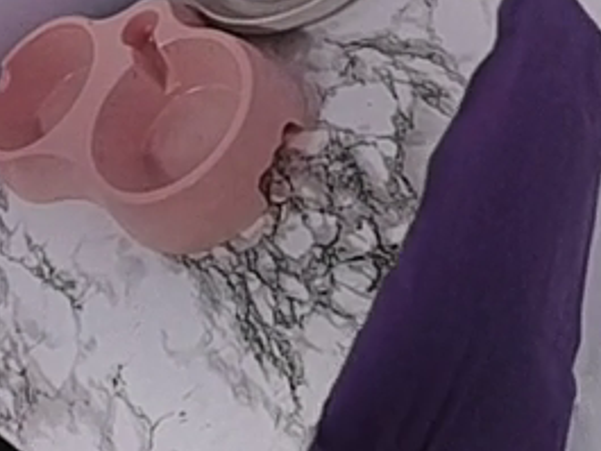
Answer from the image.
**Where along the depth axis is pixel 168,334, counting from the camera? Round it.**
Around 50 cm

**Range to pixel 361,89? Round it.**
Around 51 cm

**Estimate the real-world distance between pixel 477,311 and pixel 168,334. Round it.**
Around 41 cm

